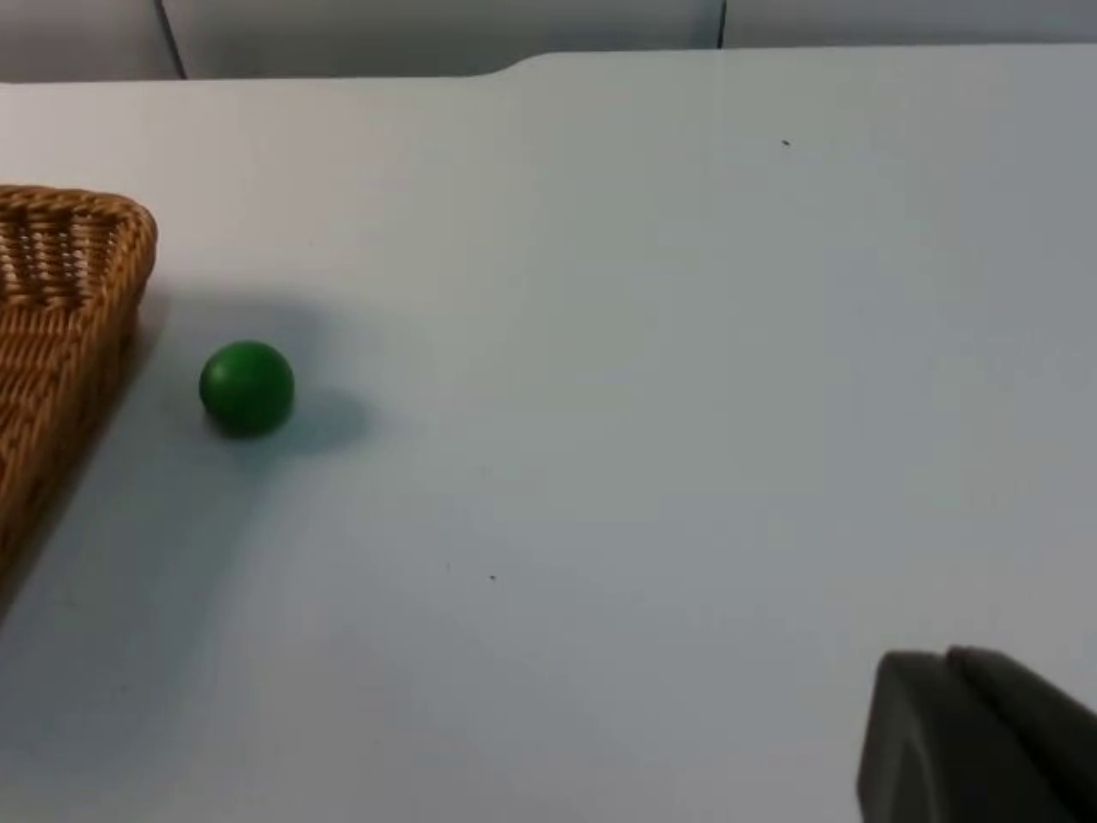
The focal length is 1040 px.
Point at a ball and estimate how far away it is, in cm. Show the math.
Position in the image: (247, 386)
Edge pixels: (247, 342), (247, 438)
Span in pixels = 438 − 342 = 96 px
Actual span ≈ 4.5 cm
Depth = focal length × actual span / span in pixels = 1040 × 4.5 / 96 = 48.8 cm
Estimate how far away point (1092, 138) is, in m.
0.65
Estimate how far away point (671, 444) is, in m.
0.49
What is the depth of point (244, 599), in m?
0.44
